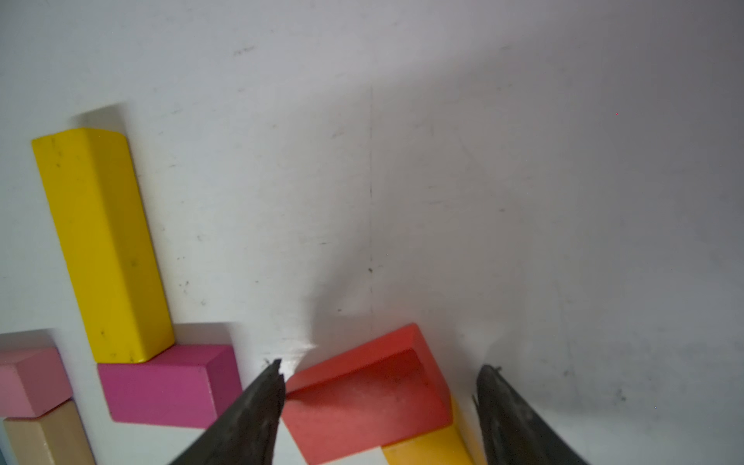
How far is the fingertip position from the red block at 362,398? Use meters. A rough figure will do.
0.01 meters
